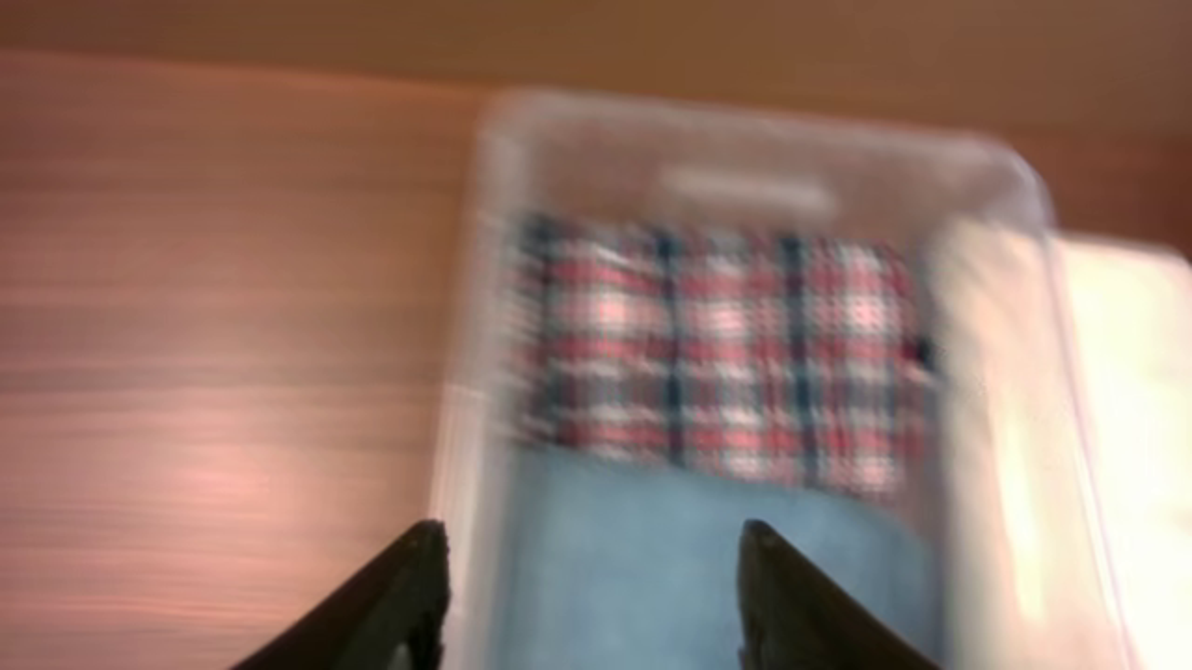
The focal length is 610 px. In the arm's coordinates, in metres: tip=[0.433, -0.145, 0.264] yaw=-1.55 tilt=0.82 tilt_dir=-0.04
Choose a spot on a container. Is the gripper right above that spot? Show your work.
Container: pixel (585, 157)
Where the gripper would land: (564, 557)
Offset right in the image: about 0.004 m
Offset up in the image: about 0.200 m
Image right, in the arm's axes = (cos(yaw), sin(yaw)) = (cos(-1.55), sin(-1.55)) = (0.021, -1.000)
Image up, in the arm's axes = (-sin(yaw), cos(yaw)) = (1.000, 0.021)
Move = offset right * image right + offset up * image up = 0.004 * (0.021, -1.000) + 0.200 * (1.000, 0.021) = (0.200, 0.000) m
Goal = tip + move = (0.433, -0.145) + (0.200, 0.000) = (0.633, -0.145) m
Distance to move = sqrt(0.200^2 + 0.000^2) = 0.200 m
Lined up (within 0.02 m)? 0.200 >= 0.02, so no
